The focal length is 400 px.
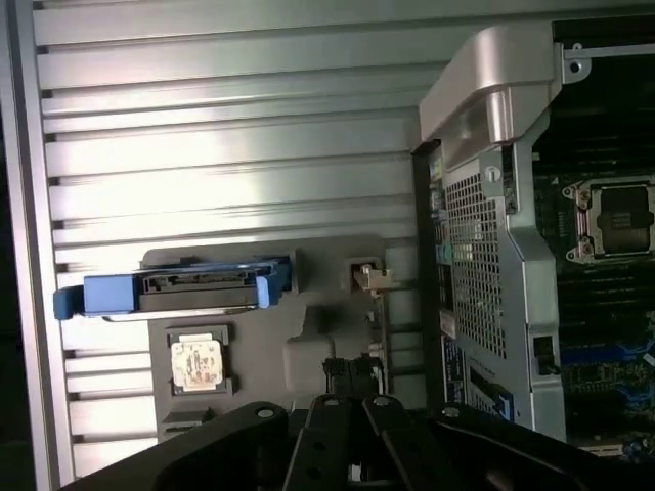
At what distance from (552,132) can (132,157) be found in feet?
1.224

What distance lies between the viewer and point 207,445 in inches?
3.39

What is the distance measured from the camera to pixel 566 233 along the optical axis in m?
0.354

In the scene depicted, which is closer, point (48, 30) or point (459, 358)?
point (459, 358)

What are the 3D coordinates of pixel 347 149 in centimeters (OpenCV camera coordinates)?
(1.9, -9.0, 35.9)

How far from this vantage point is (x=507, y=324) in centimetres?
22.5

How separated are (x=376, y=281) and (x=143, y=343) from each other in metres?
0.232

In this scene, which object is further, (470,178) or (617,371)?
(617,371)

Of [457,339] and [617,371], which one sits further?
[617,371]

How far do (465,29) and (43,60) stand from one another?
38.0 cm

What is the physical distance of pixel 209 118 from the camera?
359 millimetres

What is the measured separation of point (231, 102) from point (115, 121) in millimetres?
107

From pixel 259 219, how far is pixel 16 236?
0.722 feet

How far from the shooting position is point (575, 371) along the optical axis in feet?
1.173

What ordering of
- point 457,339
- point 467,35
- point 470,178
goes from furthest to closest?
point 467,35 → point 457,339 → point 470,178

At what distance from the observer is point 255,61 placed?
1.174 ft

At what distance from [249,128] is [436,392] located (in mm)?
287

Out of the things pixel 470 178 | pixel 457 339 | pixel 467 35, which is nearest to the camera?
pixel 470 178

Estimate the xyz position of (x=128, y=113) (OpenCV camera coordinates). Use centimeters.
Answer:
(-17.8, -12.4, 36.0)

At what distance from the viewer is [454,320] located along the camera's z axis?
0.315 meters

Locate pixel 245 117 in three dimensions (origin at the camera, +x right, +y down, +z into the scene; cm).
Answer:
(-7.3, -11.9, 35.9)

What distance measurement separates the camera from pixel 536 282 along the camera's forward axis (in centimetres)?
20.3

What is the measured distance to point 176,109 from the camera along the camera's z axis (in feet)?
1.179
